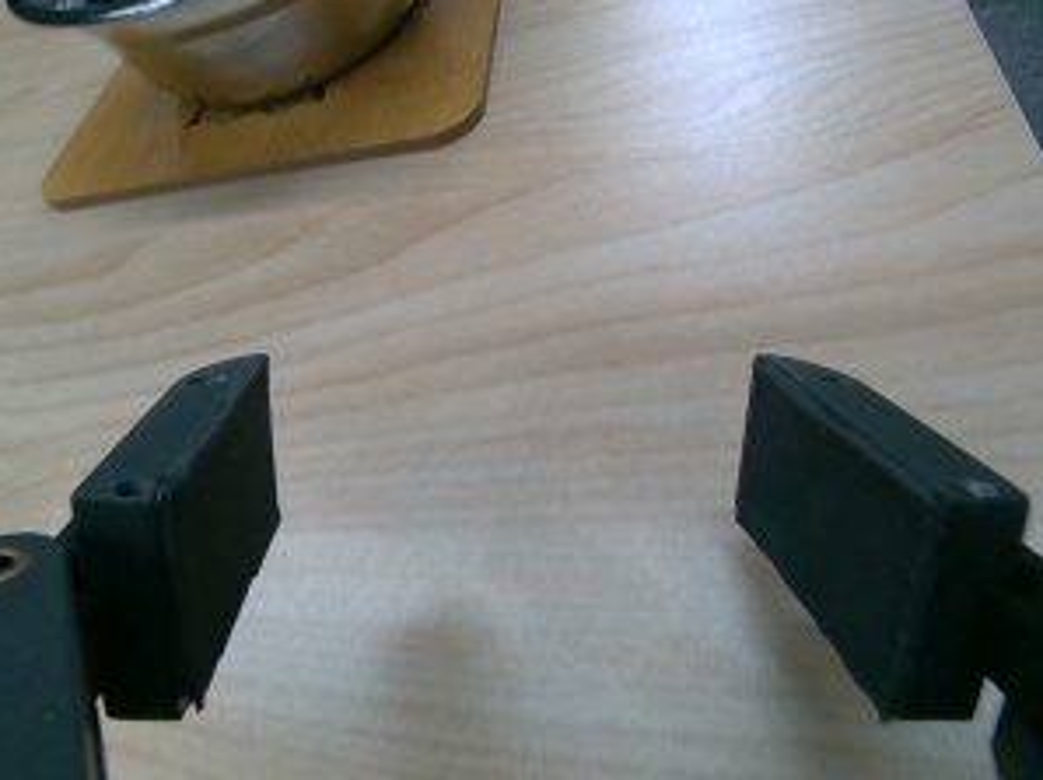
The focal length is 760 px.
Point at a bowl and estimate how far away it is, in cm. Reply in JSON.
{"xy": [236, 12], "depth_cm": 17.8}
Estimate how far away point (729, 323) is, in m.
0.135
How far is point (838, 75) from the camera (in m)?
0.166
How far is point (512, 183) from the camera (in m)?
0.175
